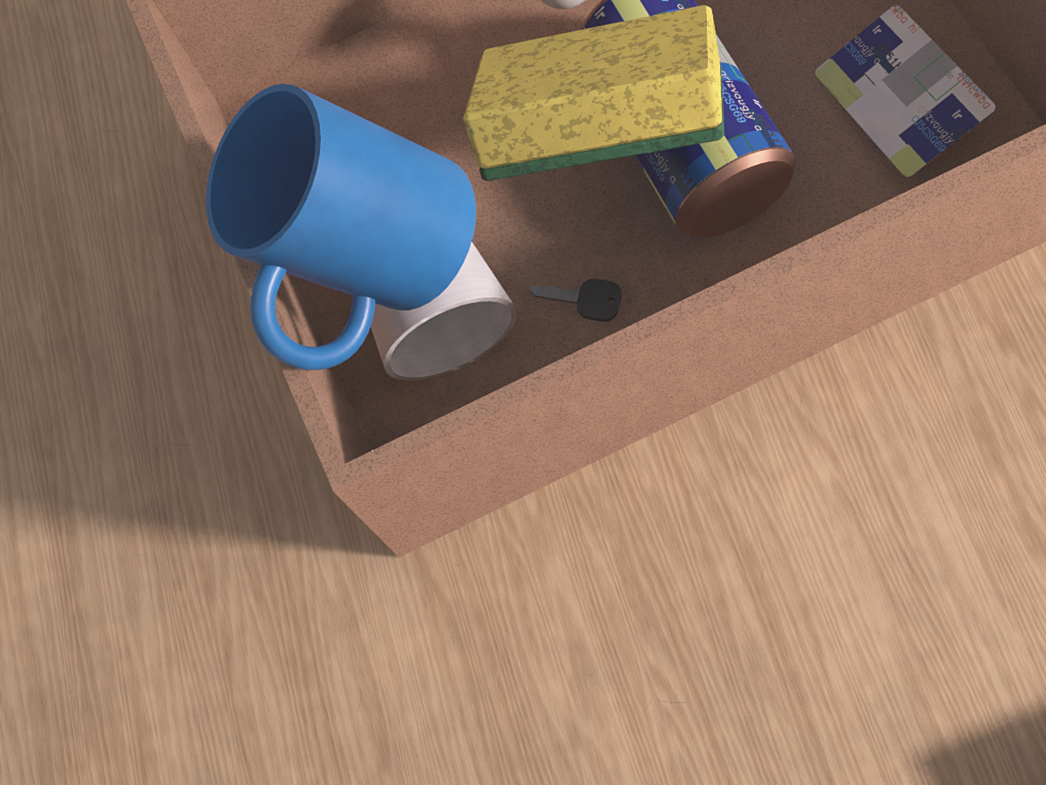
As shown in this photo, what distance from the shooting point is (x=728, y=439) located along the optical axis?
0.62 meters

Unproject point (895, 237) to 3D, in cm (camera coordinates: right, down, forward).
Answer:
(15.8, -6.6, 54.1)

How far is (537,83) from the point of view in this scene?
57.7 cm

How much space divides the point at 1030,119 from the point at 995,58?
0.04m

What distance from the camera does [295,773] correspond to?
1.954ft

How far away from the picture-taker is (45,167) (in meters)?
0.73

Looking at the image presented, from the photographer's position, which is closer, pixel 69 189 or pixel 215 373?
pixel 215 373

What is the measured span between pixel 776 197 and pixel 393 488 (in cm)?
25.1

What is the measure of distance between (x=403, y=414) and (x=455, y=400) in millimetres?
28

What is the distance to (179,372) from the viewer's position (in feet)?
2.21

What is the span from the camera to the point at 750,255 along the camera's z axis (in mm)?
652

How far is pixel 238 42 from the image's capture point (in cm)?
69.6

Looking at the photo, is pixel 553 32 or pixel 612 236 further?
pixel 553 32

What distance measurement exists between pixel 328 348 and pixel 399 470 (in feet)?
0.20

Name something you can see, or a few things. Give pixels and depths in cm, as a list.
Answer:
- card [904,91]: 65.4 cm
- key [587,298]: 65.2 cm

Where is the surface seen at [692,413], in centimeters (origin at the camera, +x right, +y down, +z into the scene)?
(8.4, 1.1, 63.0)

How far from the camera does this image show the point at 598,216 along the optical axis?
671 millimetres

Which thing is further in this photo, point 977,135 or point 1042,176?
point 977,135
